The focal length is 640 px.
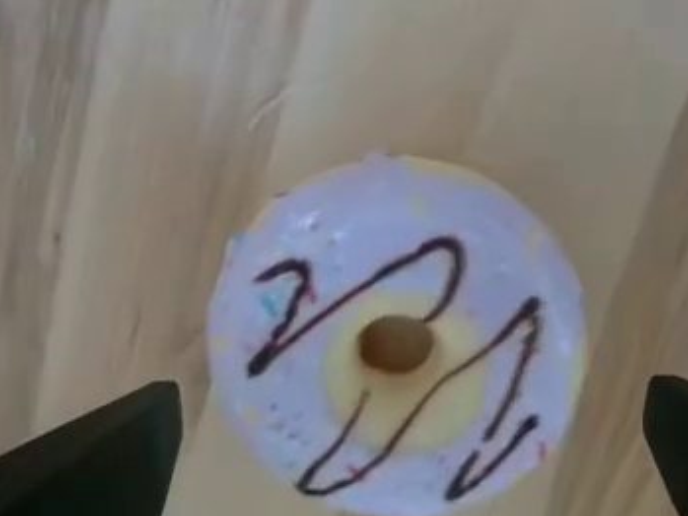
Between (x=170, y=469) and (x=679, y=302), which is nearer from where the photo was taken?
(x=170, y=469)

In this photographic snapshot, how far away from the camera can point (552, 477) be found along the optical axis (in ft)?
0.55

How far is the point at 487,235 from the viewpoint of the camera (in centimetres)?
12.4

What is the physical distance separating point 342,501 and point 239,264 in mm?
55

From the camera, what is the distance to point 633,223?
0.15 meters

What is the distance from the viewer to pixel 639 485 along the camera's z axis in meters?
0.17

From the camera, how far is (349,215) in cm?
12.2

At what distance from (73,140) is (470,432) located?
11.3 cm

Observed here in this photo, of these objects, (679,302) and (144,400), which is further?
(679,302)

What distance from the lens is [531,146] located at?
148 mm

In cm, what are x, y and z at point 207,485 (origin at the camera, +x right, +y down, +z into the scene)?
(-3.8, 6.3, 17.4)

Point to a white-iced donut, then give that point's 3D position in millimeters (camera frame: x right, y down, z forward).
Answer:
(399, 343), at (12, 19, 138)

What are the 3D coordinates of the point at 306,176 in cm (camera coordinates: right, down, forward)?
(-0.9, -1.9, 15.3)

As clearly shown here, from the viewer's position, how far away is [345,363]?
0.13 meters

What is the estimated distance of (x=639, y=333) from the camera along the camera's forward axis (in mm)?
157

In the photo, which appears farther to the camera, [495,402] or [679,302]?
[679,302]

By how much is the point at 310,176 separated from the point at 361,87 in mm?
23

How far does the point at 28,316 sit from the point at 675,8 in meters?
0.17
